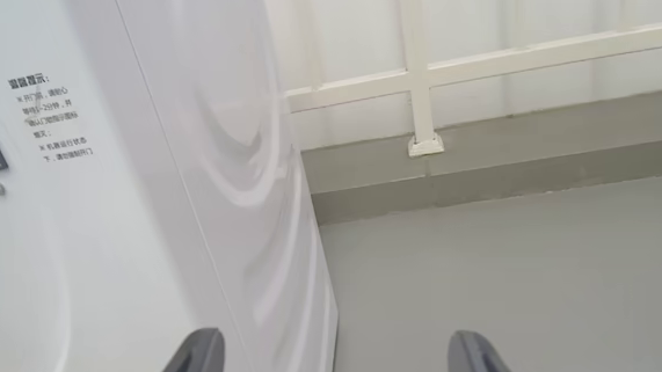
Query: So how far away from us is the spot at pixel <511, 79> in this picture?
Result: Around 1.355 m.
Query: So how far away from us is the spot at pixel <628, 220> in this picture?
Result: Around 1.014 m.
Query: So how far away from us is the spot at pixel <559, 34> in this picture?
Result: Around 1.273 m.
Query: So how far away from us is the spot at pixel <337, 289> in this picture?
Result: Around 0.993 m.
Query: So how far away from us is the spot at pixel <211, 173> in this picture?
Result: Around 0.436 m.
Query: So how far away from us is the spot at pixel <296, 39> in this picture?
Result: Around 1.319 m.
